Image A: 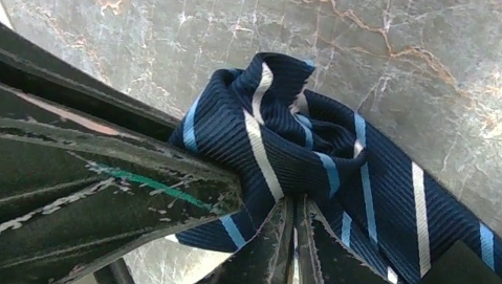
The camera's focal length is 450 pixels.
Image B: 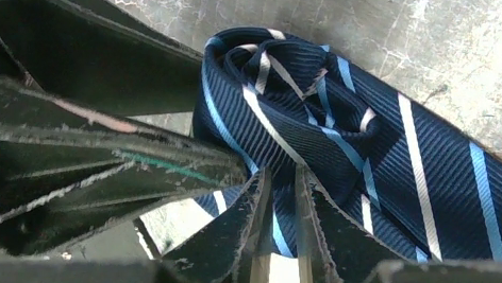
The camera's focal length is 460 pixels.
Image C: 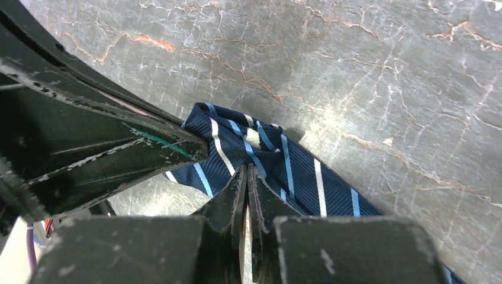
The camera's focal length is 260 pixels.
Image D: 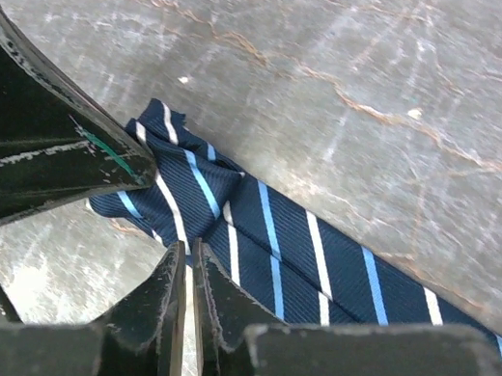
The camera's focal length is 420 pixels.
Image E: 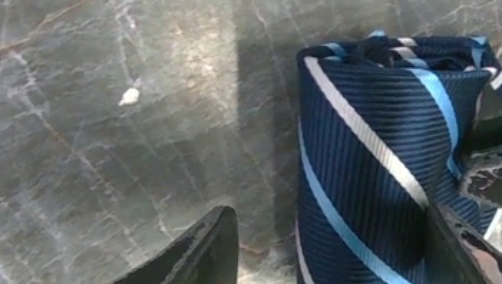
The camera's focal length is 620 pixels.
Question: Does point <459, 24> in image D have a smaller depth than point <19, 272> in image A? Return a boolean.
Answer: false

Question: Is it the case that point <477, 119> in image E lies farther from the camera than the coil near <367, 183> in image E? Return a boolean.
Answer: true

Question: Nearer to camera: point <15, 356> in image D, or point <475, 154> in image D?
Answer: point <15, 356> in image D

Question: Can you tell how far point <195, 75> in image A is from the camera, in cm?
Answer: 21.5 centimeters

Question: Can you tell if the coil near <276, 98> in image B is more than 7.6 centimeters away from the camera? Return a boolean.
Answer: true

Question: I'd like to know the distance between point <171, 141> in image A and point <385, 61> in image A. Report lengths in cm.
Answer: 7.1 centimeters

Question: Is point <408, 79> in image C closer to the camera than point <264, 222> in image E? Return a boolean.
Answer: true

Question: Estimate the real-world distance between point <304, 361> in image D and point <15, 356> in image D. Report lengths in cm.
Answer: 2.3 centimeters

